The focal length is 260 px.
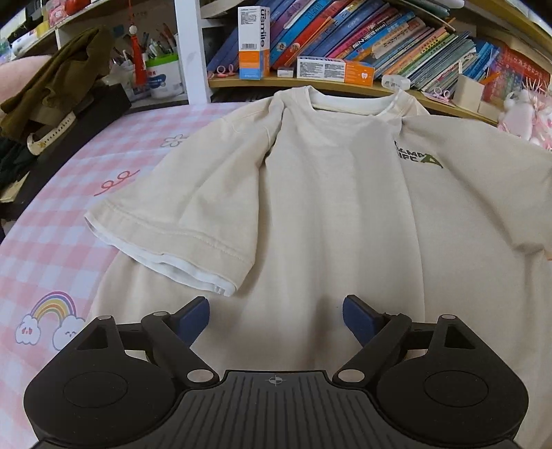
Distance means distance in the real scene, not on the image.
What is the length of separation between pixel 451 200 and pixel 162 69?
0.567m

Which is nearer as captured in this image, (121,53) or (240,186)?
(240,186)

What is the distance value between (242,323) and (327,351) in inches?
2.11

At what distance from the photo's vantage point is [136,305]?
15.2 centimetres

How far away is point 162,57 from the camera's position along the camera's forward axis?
1.391 feet

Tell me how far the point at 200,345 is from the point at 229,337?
0.74 inches

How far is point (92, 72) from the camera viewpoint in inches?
11.39

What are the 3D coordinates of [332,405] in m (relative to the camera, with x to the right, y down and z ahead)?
(0.013, 0.038, 0.049)

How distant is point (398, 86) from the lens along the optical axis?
38.7 centimetres

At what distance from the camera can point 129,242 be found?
183mm

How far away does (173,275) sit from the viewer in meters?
0.171

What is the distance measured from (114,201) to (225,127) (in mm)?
174

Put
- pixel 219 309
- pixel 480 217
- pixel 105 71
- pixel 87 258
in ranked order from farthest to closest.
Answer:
pixel 105 71
pixel 480 217
pixel 87 258
pixel 219 309

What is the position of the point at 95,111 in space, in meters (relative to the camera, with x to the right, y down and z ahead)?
(-0.352, -0.246, 0.366)

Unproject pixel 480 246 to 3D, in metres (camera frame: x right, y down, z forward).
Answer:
(0.192, 0.008, 0.188)

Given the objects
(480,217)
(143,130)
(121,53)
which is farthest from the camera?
(121,53)

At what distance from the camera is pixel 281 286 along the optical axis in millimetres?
169

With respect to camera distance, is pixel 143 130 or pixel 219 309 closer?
pixel 219 309

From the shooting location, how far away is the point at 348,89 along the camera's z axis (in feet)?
1.312

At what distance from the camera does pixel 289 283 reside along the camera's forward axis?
6.69 inches

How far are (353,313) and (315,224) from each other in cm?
9.4

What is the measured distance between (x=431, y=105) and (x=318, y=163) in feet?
1.103

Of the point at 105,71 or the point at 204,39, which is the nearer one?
the point at 204,39
